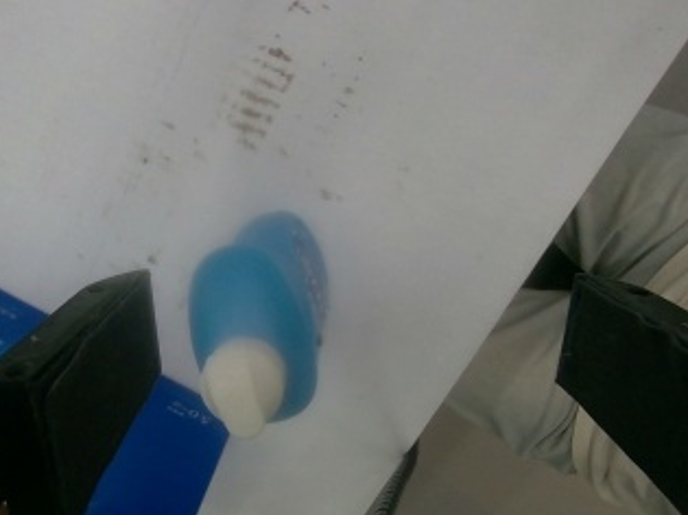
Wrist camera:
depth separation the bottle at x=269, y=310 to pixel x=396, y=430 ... 192mm
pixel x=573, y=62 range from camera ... 335mm
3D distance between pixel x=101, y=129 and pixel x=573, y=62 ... 339mm
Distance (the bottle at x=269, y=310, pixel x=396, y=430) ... 238mm
